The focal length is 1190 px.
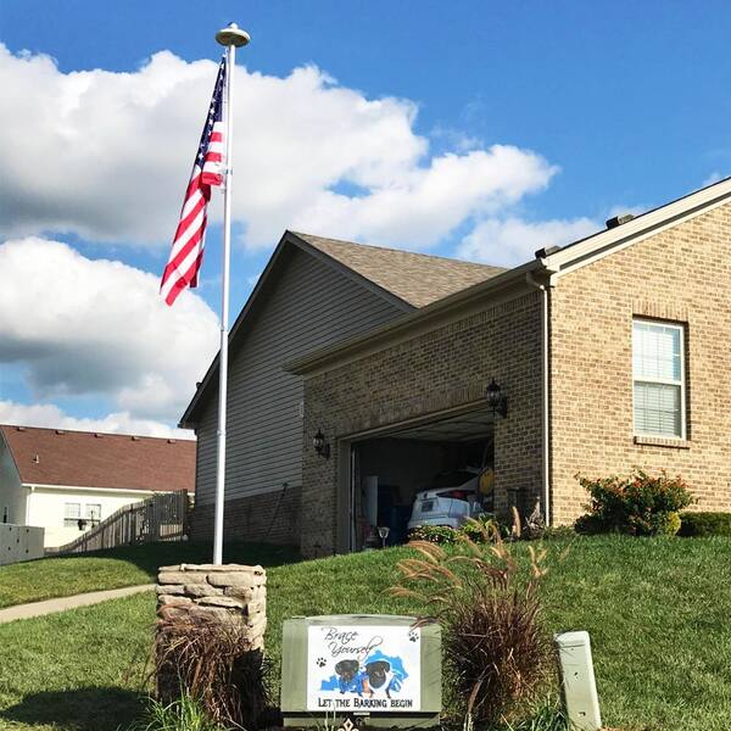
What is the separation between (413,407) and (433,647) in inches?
484

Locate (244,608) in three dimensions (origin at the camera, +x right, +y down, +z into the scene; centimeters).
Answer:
(-104, 209, 1019)

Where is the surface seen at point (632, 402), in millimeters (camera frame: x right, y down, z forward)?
(4254, 591, 18875)

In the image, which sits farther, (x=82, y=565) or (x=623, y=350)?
(x=82, y=565)

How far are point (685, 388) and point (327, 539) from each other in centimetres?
811

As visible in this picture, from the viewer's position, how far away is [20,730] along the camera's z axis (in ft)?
34.1

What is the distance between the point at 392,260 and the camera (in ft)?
94.0

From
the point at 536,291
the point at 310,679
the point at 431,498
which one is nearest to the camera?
the point at 310,679

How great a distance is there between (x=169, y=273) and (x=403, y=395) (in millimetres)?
8477

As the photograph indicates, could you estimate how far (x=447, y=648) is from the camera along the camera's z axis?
914cm

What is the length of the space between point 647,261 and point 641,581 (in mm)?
7436

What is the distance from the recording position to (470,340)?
65.7 ft

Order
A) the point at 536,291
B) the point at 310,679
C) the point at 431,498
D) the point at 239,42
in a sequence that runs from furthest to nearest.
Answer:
1. the point at 431,498
2. the point at 536,291
3. the point at 239,42
4. the point at 310,679

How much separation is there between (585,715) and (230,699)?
2.84 m

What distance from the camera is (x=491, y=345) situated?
19.5 meters

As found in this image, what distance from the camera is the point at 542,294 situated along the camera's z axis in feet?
60.4

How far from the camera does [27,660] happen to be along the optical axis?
529 inches

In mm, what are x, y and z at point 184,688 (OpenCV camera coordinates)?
(-1470, 2628, 9641)

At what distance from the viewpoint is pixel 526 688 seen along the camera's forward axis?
8.95 meters

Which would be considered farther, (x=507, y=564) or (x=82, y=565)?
(x=82, y=565)

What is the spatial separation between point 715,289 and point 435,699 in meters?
12.9

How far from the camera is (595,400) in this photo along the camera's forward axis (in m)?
18.5

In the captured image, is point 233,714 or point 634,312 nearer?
point 233,714
